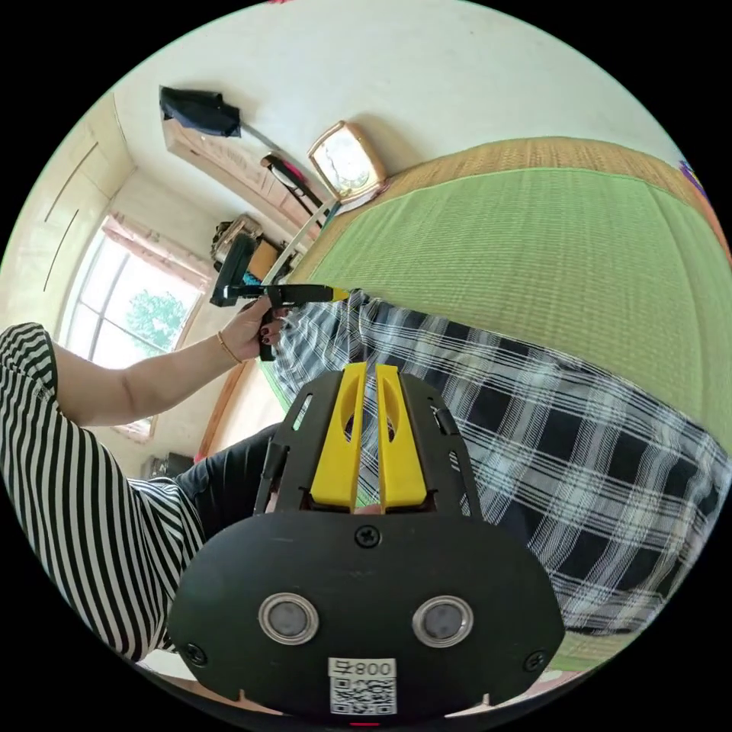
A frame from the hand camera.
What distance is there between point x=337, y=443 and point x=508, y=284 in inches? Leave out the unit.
11.2

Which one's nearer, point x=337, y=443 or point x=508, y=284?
point x=337, y=443

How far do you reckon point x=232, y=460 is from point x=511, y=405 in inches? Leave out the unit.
19.2

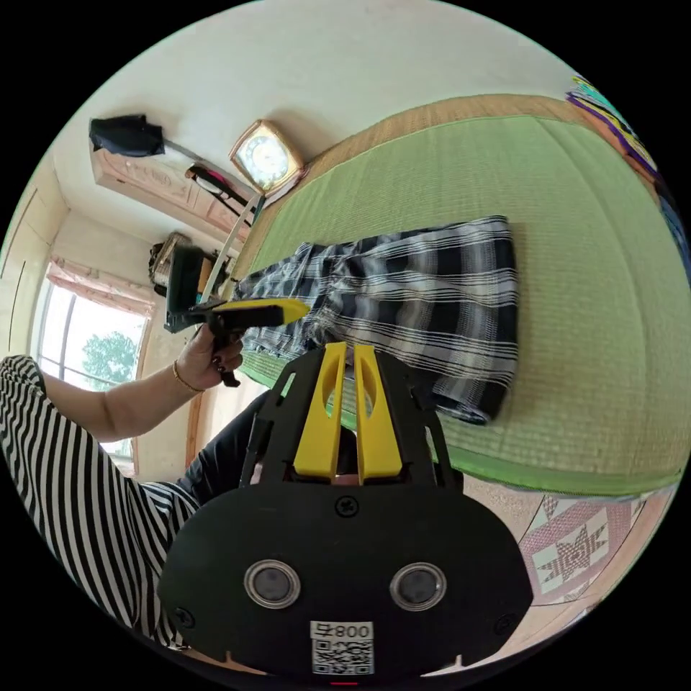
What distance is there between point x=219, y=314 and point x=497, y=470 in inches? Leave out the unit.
12.4

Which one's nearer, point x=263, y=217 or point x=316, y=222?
point x=316, y=222

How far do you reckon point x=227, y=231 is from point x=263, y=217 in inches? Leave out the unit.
45.6

